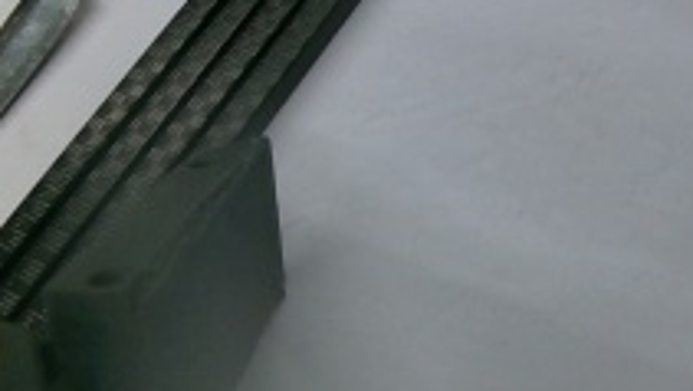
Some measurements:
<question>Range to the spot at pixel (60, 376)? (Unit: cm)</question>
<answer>6.9cm</answer>
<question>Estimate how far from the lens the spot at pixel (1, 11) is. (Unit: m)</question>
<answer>0.139m</answer>
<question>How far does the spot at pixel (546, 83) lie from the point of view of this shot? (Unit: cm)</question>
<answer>11.3cm</answer>
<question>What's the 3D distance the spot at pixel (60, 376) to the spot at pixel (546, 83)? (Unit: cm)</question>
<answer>8.0cm</answer>
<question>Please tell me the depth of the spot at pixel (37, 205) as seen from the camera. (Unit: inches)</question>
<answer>4.5in</answer>
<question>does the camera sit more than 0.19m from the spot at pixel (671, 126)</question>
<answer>No</answer>
